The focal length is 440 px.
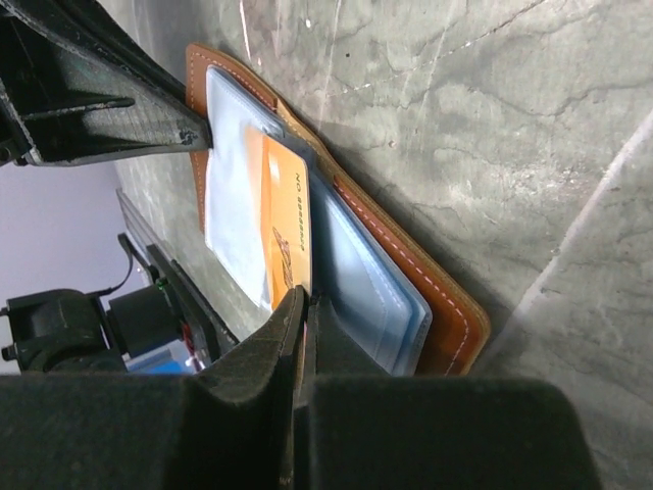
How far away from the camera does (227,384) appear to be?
71 mm

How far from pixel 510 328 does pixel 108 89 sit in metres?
0.183

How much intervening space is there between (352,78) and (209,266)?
0.781 feet

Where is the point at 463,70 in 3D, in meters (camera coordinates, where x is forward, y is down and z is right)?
(0.086, -0.034, 0.027)

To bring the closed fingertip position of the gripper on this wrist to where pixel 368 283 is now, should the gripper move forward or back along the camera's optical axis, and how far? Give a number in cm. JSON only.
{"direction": "back", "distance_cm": 2.8}

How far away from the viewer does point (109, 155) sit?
201 millimetres

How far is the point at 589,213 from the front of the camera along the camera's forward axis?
7.4 centimetres

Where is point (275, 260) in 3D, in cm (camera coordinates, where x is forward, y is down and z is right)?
(16.4, 0.6, -1.9)

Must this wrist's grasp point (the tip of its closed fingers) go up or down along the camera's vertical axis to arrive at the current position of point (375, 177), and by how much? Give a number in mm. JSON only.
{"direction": "up", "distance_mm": 36}

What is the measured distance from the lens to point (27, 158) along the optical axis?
7.98 inches

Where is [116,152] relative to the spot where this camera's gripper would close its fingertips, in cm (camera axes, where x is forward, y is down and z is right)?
(5.1, -6.0, -9.0)

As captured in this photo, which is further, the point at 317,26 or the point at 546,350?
the point at 317,26

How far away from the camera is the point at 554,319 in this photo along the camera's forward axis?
87 millimetres

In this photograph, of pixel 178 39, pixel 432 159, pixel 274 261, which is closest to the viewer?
pixel 432 159

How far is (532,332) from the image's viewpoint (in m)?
0.092

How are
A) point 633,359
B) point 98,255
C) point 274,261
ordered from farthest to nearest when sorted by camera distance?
point 98,255
point 274,261
point 633,359

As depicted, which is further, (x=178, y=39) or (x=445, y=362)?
(x=178, y=39)

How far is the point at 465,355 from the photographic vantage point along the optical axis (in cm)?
10.4

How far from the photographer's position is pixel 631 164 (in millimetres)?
66

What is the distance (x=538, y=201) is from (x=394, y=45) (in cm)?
4.7

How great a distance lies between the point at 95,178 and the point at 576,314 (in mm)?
691

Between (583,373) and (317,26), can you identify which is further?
(317,26)

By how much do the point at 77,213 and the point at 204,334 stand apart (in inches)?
15.67

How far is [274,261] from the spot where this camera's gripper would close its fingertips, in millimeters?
24

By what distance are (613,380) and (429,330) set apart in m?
0.041

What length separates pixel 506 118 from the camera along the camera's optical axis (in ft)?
0.267

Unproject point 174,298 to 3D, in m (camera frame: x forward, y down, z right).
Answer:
(0.431, 0.052, -0.148)
